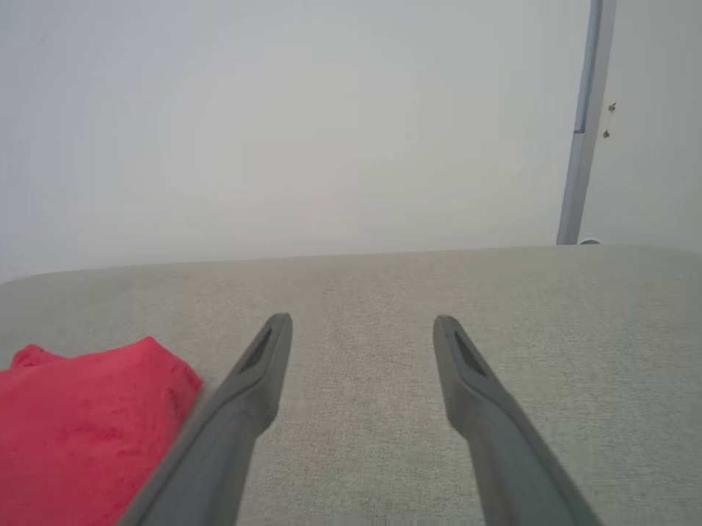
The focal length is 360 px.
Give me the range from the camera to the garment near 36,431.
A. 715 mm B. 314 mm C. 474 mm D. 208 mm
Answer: D
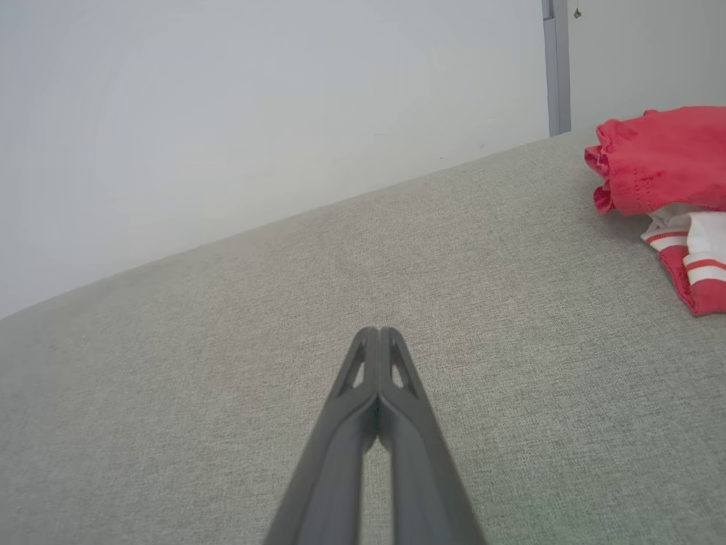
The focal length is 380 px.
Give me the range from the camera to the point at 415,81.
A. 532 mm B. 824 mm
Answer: A
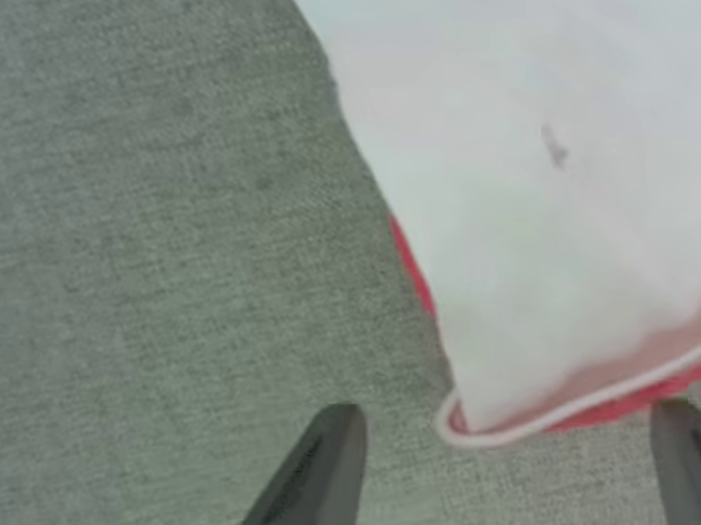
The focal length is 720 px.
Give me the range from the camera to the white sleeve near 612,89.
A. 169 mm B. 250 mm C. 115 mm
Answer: C
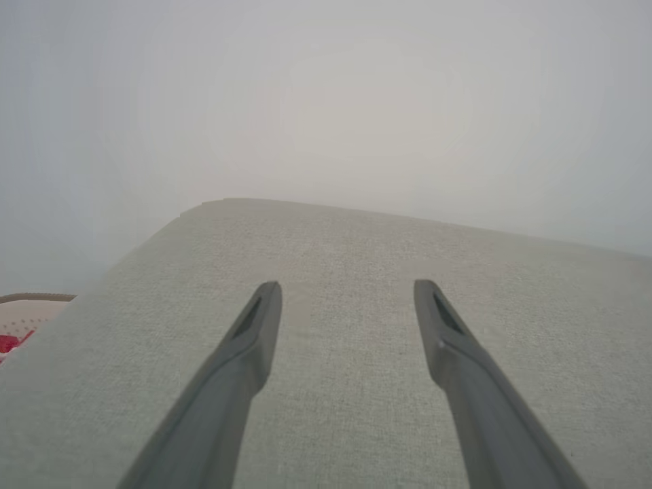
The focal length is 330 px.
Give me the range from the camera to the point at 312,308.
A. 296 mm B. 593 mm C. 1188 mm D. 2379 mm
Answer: A
